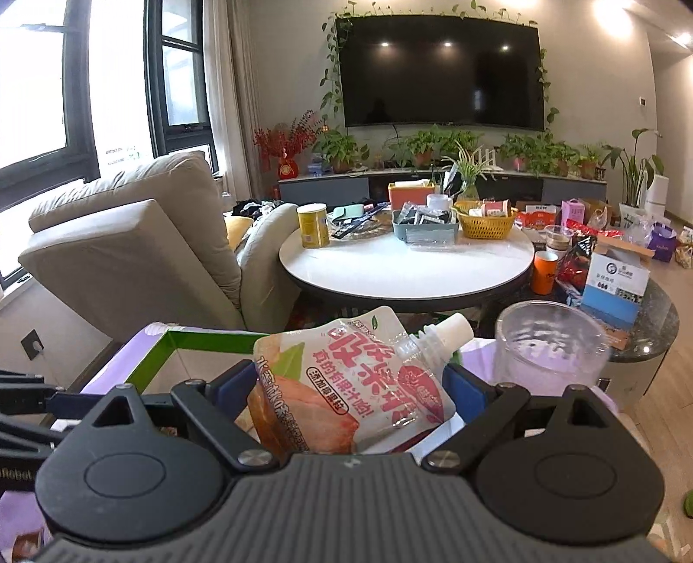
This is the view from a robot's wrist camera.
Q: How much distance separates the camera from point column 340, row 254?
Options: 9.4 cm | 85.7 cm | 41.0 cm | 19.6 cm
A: 85.7 cm
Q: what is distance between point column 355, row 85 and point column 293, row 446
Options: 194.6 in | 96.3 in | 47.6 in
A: 96.3 in
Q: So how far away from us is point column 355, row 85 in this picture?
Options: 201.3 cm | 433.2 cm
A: 201.3 cm
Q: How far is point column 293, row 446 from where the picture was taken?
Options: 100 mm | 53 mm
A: 100 mm
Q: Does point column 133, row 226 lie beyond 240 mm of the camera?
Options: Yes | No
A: Yes
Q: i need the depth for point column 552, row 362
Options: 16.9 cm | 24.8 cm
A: 16.9 cm
